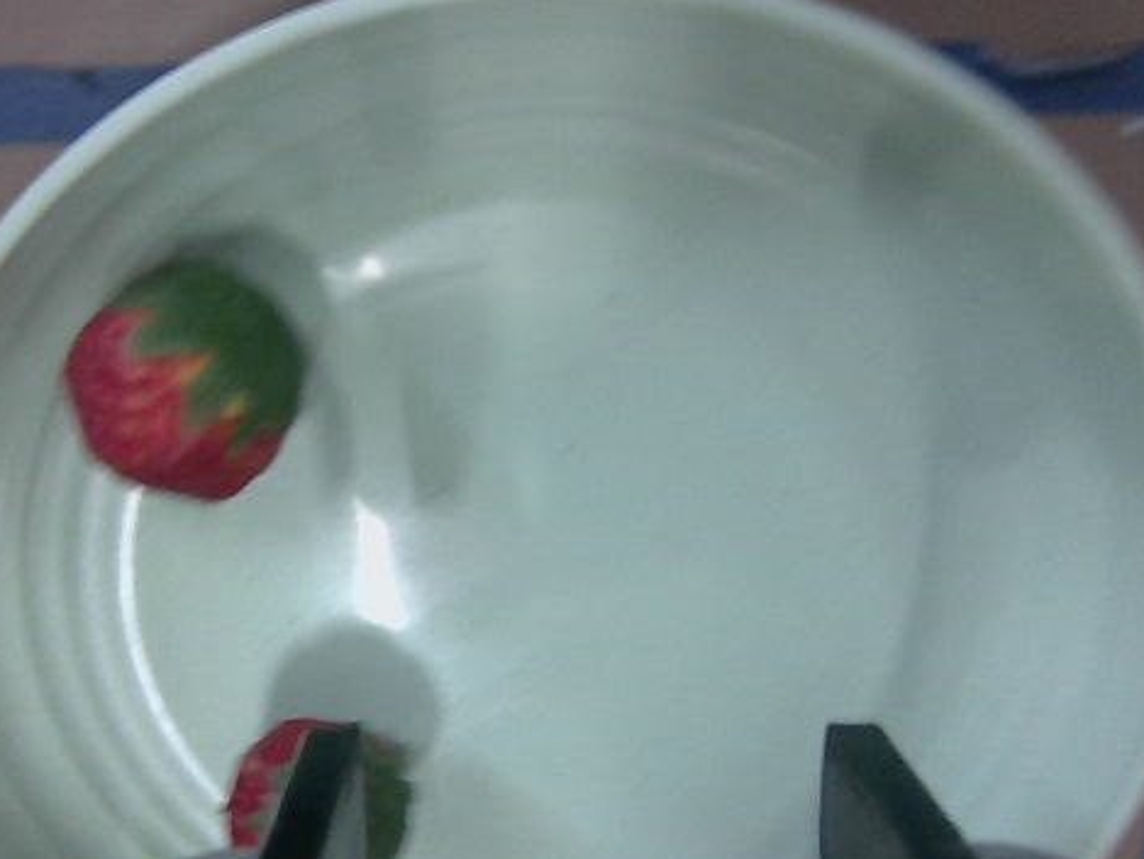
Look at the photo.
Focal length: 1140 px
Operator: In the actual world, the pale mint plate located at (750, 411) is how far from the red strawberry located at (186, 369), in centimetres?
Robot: 8.2 cm
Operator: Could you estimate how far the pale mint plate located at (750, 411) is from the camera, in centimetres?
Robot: 17.2 cm
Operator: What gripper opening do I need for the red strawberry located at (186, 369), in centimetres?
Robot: 2.9 cm
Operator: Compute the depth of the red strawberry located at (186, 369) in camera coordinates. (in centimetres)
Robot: 14.5 cm
